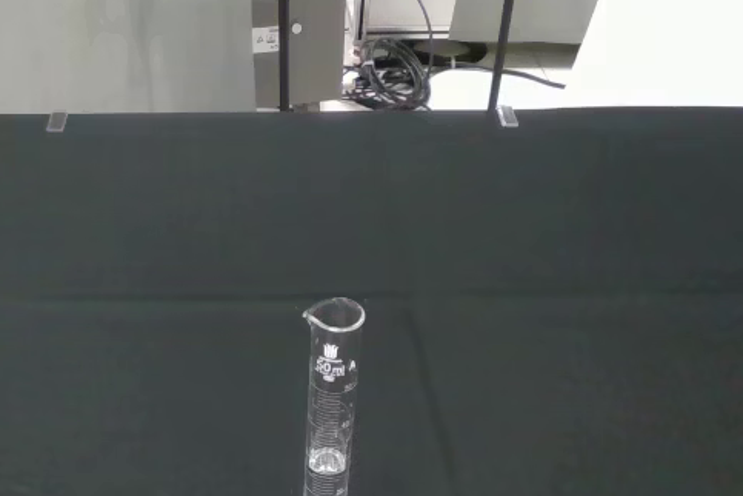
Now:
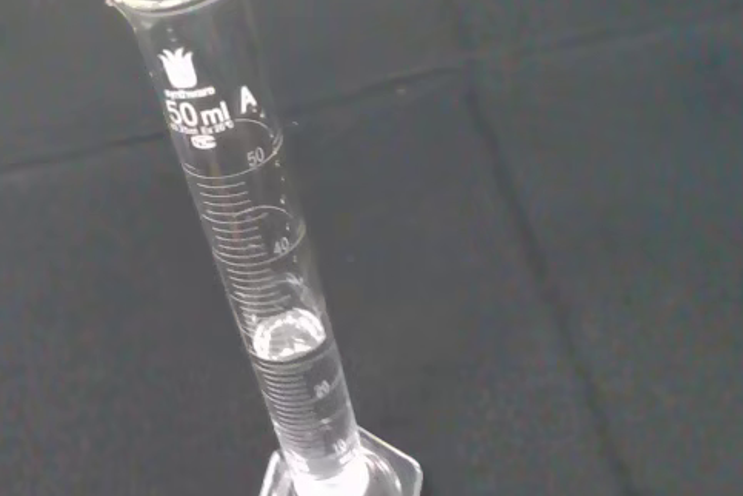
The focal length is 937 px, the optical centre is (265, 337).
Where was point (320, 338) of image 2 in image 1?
[343, 466]
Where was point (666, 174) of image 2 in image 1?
[517, 392]
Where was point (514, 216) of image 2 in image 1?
[430, 400]
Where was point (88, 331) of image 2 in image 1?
[163, 423]
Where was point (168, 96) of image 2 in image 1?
[320, 358]
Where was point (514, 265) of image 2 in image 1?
[427, 431]
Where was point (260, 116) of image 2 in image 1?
[354, 371]
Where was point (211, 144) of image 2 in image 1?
[332, 379]
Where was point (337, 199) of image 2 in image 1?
hidden
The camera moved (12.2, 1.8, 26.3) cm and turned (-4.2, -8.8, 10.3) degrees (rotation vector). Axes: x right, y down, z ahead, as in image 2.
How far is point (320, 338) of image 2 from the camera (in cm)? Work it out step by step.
In image 1: (343, 466)
Lens distortion: small
With the camera's turn undone = (343, 466) rotated by (4.2, 8.8, -10.3) degrees = (506, 370)
Shift in x = 506 - 320 = 186 px
Pixels from centre = 506 - 265 = 241 px
Depth = (focal length * move right - pixels from centre * move ahead) / shift = (937 * 12.2 - 241 * 26.3) / 186 = (11431.4 - 6338.3) / 186 = 5093.1 / 186 = 27.4 cm
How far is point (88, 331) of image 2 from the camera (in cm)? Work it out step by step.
In image 1: (163, 423)
Lens distortion: small
With the camera's turn undone = (163, 423) rotated by (4.2, 8.8, -10.3) degrees = (317, 358)
Shift in x = 317 - 88 = 229 px
Pixels from centre = 317 - 265 = 52 px
Depth = (focal length * move right - pixels from centre * move ahead) / shift = (937 * 12.2 - 52 * 26.3) / 229 = (11431.4 - 1367.6) / 229 = 10063.8 / 229 = 43.9 cm
